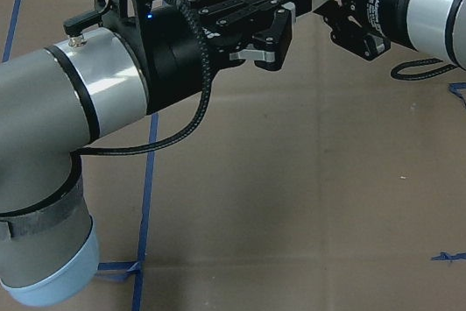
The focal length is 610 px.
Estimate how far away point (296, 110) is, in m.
0.873
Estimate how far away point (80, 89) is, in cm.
41.3
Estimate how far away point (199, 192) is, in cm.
83.2
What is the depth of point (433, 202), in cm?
80.9
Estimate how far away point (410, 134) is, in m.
0.850
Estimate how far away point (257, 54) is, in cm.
48.4
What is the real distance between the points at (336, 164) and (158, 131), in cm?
25.7
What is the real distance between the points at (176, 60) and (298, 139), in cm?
42.0
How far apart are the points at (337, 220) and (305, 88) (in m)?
0.200
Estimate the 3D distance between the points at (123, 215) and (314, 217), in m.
0.259
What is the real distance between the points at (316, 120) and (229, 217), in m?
0.181
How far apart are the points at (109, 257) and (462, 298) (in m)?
0.455
